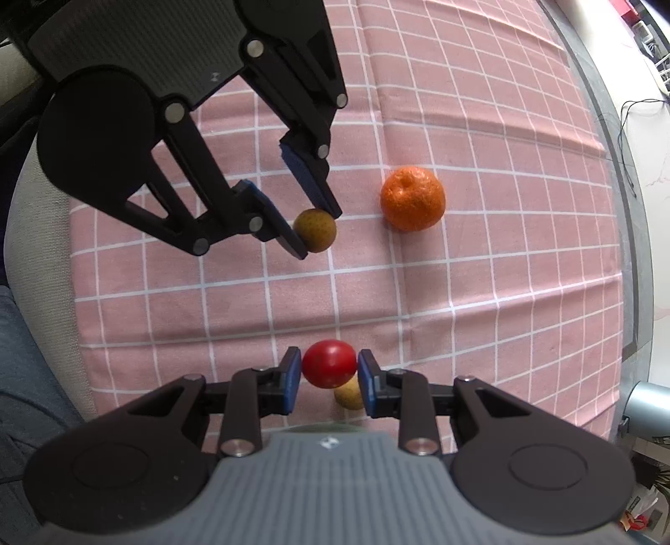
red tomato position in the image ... column 330, row 363
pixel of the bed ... no bed in this image
